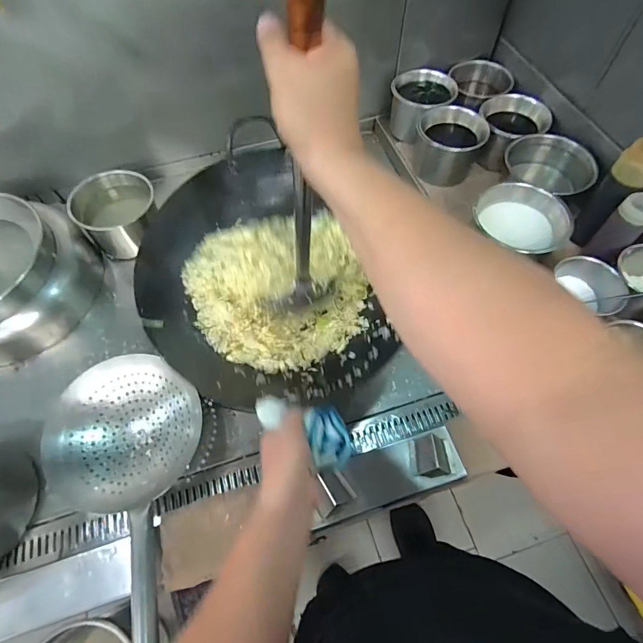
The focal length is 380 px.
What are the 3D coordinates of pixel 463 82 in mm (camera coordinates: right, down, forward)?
(359, -602, 967)

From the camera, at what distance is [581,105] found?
79.1cm

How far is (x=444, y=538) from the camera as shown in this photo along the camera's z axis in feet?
3.857

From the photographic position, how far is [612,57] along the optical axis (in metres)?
0.704

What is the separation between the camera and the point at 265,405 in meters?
0.491

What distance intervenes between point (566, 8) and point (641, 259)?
52.4 centimetres

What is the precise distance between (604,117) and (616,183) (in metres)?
0.176

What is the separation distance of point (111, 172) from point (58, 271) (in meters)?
0.235

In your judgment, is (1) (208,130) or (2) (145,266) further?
(1) (208,130)

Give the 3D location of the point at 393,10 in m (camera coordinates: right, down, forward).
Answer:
(0.156, -0.677, 0.835)

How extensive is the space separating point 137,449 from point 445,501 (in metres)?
0.947

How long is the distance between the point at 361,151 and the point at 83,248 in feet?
2.479

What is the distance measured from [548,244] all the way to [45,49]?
1.004 m

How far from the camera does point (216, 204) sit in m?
0.666

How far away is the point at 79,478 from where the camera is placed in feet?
2.065

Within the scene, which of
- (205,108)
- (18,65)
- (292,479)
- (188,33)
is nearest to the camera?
(292,479)

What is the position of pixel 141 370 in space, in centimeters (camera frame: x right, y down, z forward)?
(-32.9, 8.9, 69.9)

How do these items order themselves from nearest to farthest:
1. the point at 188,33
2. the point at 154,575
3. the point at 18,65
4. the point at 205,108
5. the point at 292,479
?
1. the point at 292,479
2. the point at 154,575
3. the point at 18,65
4. the point at 188,33
5. the point at 205,108

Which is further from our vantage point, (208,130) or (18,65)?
(208,130)

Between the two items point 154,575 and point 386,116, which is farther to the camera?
point 386,116

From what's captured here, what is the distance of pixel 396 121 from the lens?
0.959m

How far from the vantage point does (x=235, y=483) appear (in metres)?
0.668

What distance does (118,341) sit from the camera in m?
0.802
